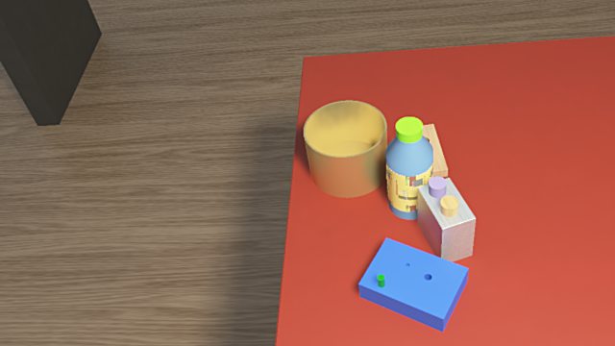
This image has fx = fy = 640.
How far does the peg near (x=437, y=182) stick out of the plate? 1.5 centimetres
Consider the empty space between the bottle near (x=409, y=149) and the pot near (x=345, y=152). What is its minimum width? 2.2 centimetres
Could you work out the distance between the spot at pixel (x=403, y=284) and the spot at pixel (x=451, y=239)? 7.6 centimetres
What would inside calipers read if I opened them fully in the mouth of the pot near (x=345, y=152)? 10.3 centimetres
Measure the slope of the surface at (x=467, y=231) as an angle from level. 90°
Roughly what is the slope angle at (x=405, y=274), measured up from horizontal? 0°
